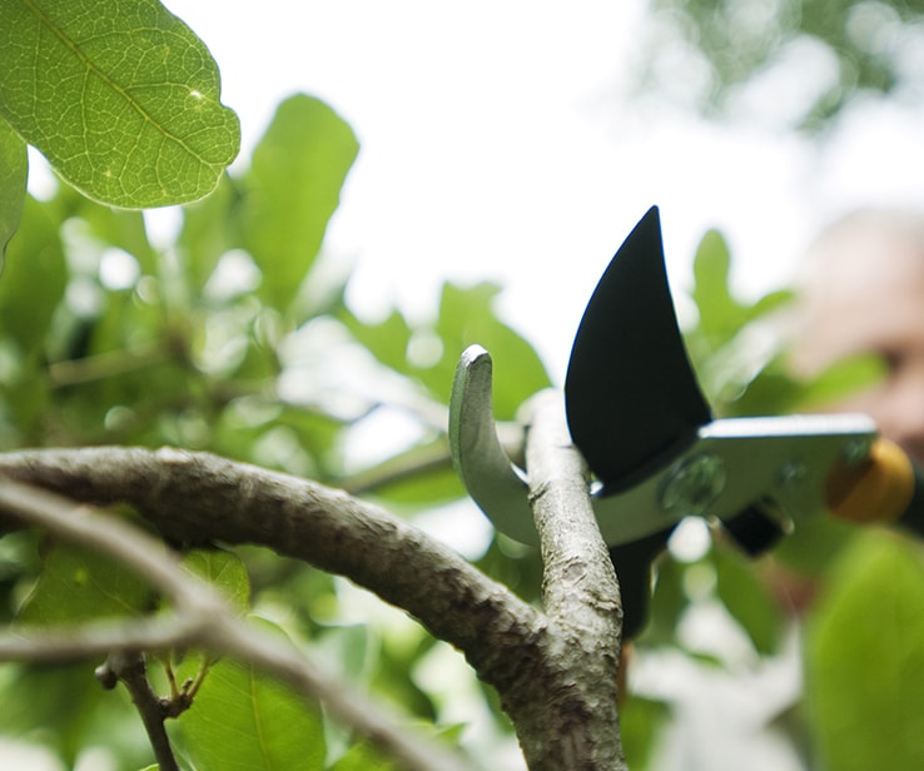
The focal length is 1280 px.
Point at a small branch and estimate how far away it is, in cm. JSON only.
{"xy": [569, 525], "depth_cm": 25.8}
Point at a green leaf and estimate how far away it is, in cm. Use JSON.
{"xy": [293, 192], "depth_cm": 47.3}
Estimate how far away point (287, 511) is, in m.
0.25
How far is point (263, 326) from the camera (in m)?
0.53
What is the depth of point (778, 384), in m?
0.50
